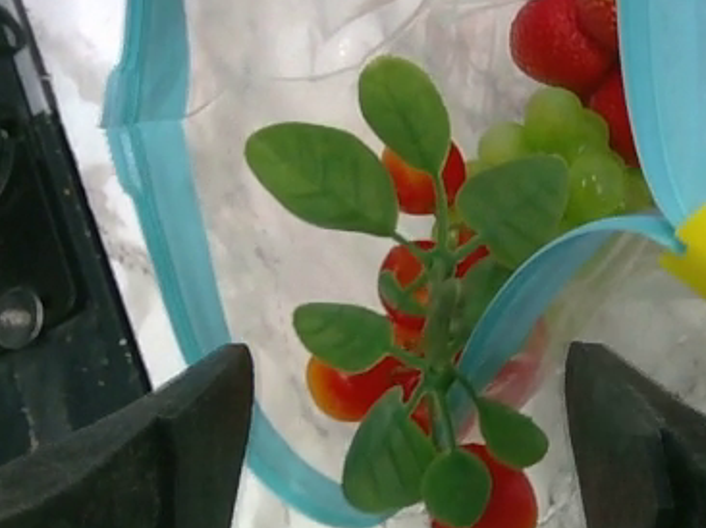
What's the depth to the point at (577, 503)?
(A) 14.9 centimeters (B) 27.8 centimeters
B
I want to know how far the point at (656, 89) is from the camera.
(A) 2.3 centimeters (B) 19.8 centimeters (C) 9.6 centimeters (D) 4.6 centimeters
C
the point at (668, 342) vs the point at (236, 135), which is further away
(A) the point at (236, 135) (B) the point at (668, 342)
A
Say the depth of the point at (267, 147).
(A) 9.7 centimeters (B) 15.6 centimeters
B
Could you work out the distance between the point at (633, 307) and the point at (560, 469)?
(A) 4.4 centimeters (B) 6.8 centimeters (C) 1.9 centimeters (D) 2.9 centimeters
B
Estimate depth: the point at (560, 469).
(A) 8.7 centimeters (B) 15.7 centimeters (C) 51.1 centimeters (D) 28.3 centimeters
D
What distance separates the point at (633, 307) from the camera?
(A) 28.1 centimeters (B) 114.2 centimeters (C) 56.6 centimeters (D) 13.9 centimeters
A
